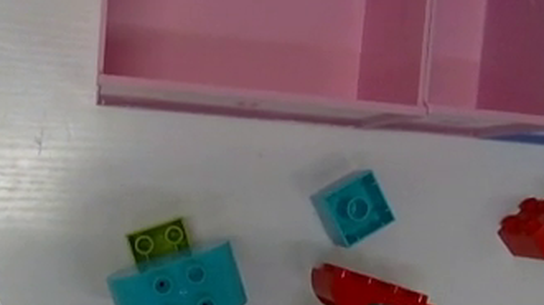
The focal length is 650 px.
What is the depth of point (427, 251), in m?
0.38
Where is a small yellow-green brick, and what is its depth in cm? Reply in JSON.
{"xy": [157, 241], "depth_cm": 33.7}
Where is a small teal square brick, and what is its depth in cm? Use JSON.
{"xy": [355, 208], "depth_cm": 36.1}
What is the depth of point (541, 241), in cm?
35.9
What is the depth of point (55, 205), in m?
0.34
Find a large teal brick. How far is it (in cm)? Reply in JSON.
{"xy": [178, 290], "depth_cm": 29.7}
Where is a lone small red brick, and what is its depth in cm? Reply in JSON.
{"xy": [541, 226], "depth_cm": 35.8}
